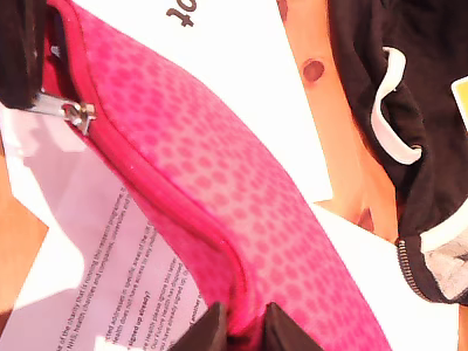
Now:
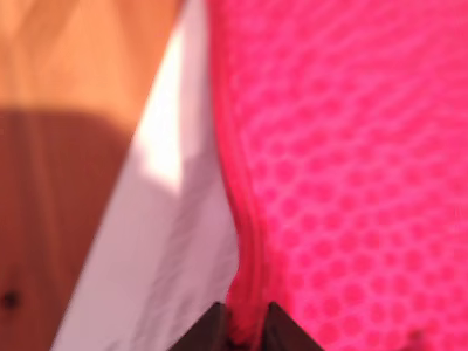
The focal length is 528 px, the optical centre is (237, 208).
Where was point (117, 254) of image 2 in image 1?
[20, 334]
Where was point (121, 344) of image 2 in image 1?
out of view
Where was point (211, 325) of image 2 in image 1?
on the gripper
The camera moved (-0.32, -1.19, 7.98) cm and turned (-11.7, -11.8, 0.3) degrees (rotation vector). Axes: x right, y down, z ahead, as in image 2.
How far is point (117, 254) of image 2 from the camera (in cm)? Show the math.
Same point in image 1: (20, 334)
Lens distortion: small
With the camera's turn undone = (20, 334) rotated by (11.7, 11.8, -0.3) degrees = (143, 220)
Disparity in y = 220 - 254 = -34 px
Pixels from centre = 220 - 208 = 12 px
Depth = (focal length × move down - pixels from centre × move ahead) / disparity = (528 × (-1.19) - 12 × 7.98) / (-34) = (-628.32 - 95.76) / (-34) = -724.08 / (-34) = 21.3 cm
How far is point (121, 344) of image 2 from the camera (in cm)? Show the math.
Same point in image 1: out of view, so can't triangulate
Estimated depth ≈ 20.3 cm
